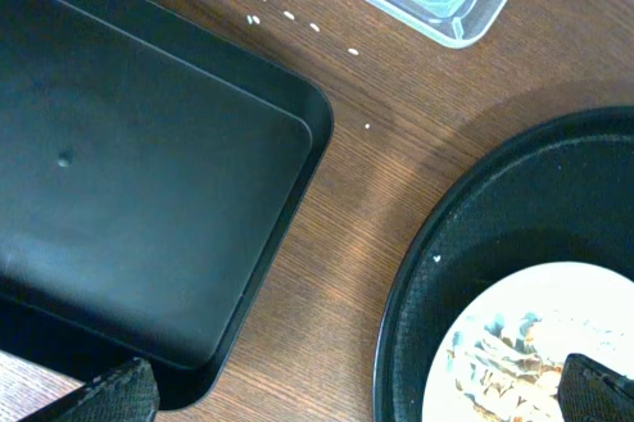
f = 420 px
The lateral correction needed for the shallow black tray located at (105, 193) is to the left.
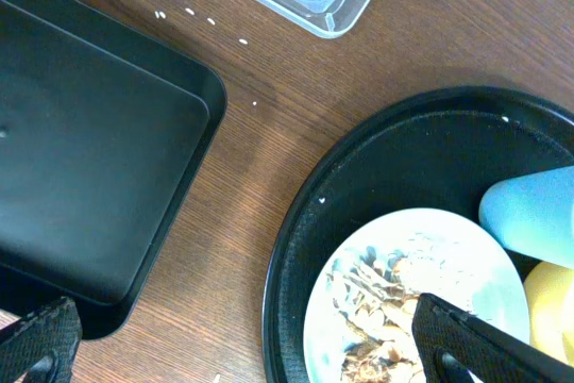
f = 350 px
The lateral correction needed for the shallow black tray located at (37, 138) is to the left.
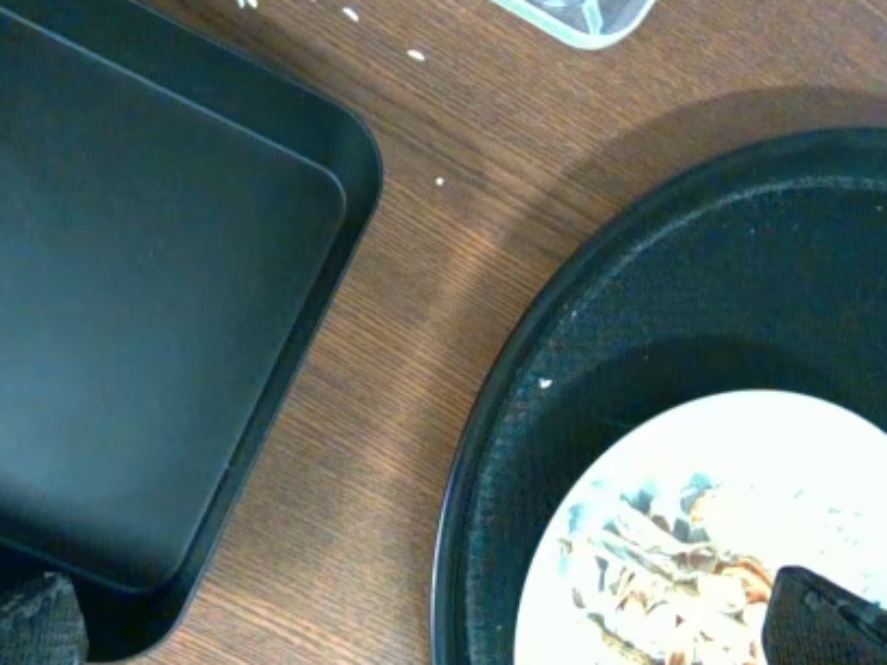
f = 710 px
The lateral correction needed for the plate located at (864, 490) is to the right.
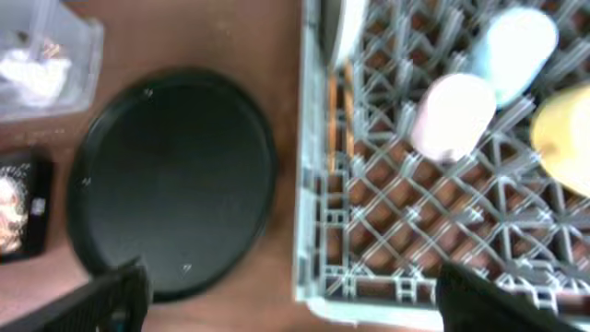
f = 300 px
The lateral correction needed for the yellow bowl located at (567, 129) is to the right.
